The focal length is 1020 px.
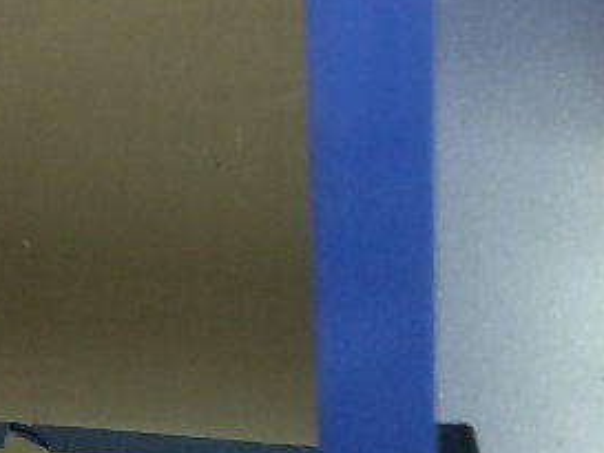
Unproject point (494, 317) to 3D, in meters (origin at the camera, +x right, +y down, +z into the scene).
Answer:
(0.056, 0.026, 0.300)

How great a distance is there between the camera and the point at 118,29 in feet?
1.03

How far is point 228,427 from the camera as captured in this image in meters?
0.35

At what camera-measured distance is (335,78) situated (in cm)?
9.1

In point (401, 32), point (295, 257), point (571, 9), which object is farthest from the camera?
point (295, 257)

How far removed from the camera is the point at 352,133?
9.3 centimetres

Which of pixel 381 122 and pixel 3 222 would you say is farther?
pixel 3 222

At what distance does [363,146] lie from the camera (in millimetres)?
93

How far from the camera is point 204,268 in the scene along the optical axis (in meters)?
0.33

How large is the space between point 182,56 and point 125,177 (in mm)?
44

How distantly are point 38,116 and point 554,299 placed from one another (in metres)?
0.17

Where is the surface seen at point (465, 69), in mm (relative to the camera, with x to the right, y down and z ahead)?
(45, -44, 280)

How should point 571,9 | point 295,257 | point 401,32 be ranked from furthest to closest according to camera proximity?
1. point 295,257
2. point 571,9
3. point 401,32

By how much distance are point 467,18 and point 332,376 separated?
0.19 meters

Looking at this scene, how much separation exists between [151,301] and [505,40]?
143 mm

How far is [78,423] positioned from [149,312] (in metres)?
0.05

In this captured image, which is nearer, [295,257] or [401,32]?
[401,32]

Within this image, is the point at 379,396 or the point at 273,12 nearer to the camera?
the point at 379,396

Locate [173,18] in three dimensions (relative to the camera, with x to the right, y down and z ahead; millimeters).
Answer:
(-40, -64, 311)

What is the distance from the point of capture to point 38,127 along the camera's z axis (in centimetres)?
32.7

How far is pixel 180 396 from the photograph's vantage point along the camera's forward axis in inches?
13.65

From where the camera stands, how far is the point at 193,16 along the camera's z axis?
31.0cm

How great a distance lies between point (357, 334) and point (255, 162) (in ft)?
0.73
